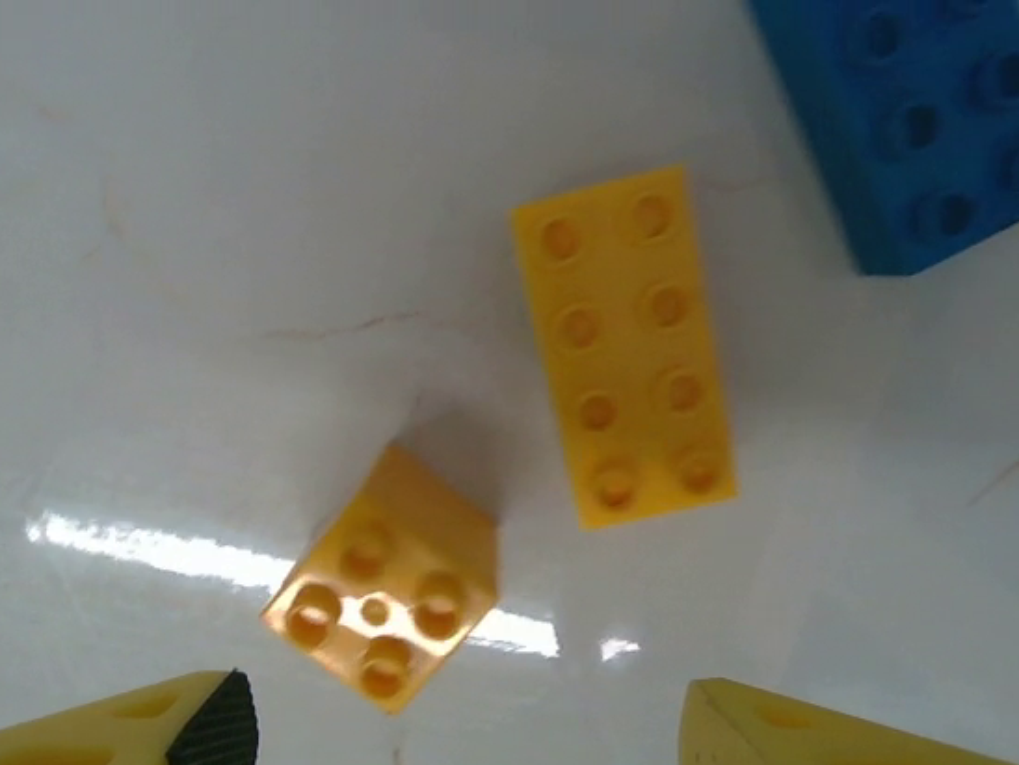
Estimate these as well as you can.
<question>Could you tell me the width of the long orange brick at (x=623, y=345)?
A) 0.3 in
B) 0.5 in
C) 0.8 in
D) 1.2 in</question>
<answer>D</answer>
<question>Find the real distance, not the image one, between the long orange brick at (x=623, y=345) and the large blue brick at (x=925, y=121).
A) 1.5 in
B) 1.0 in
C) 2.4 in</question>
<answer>C</answer>
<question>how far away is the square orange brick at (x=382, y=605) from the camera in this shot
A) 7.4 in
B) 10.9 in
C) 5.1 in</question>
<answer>C</answer>
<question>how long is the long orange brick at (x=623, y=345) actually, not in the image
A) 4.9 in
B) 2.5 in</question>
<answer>B</answer>
